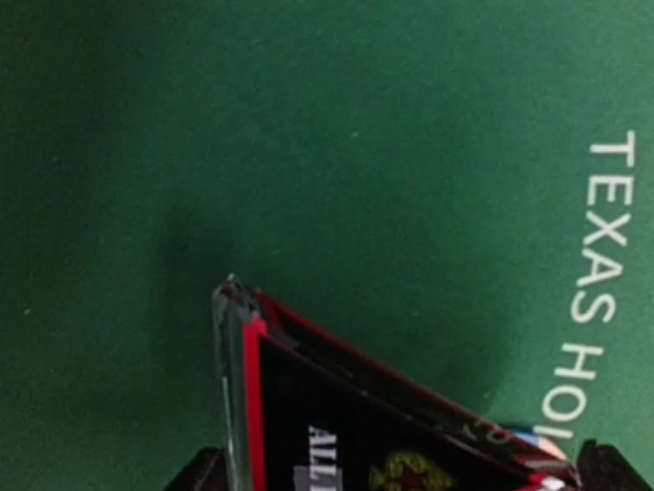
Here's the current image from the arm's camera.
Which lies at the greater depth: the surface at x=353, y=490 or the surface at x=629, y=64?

It would be the surface at x=629, y=64.

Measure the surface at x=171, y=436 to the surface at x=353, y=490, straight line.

About 2.4 inches, straight-line.

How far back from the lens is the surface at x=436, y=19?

About 4.3 inches.

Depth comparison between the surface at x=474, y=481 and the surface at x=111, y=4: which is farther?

The surface at x=111, y=4 lies farther out.

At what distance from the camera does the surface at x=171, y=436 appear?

Depth: 5.1 inches.

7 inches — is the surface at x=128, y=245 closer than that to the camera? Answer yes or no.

yes

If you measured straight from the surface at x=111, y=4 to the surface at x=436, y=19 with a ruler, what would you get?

Straight line: 2.7 inches.

